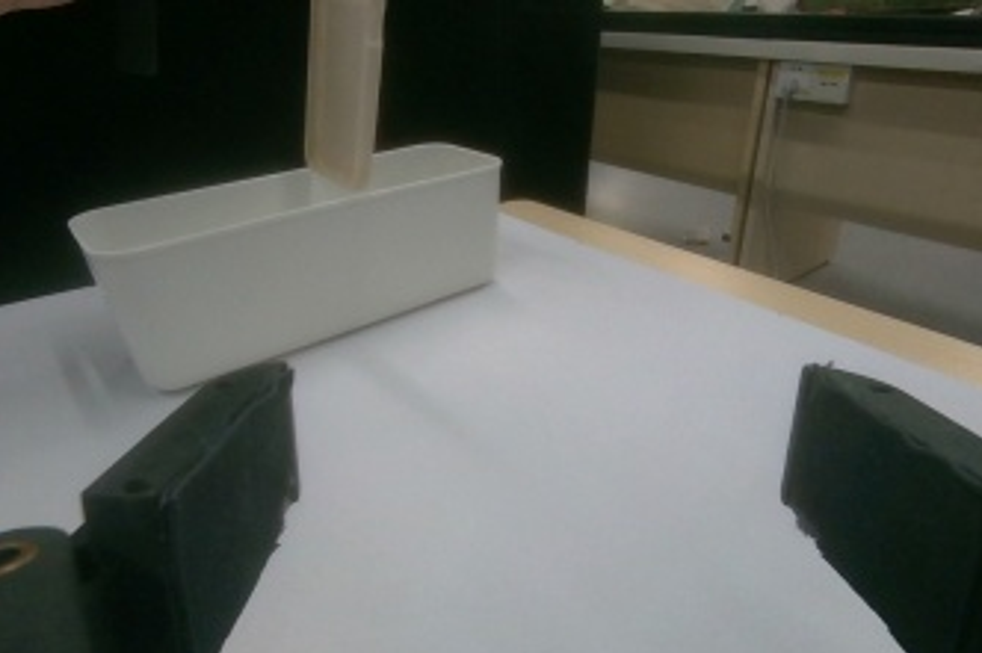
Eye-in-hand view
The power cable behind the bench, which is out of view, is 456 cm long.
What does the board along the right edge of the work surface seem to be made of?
Light-coloured wood
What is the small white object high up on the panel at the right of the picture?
It looks like an electrical power outlet with something plugged in.
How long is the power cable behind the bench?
The power cable behind the bench is 456 cm long.
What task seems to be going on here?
Putting an object into or taking it out of a container
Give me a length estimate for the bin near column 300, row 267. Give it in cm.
25.8 cm
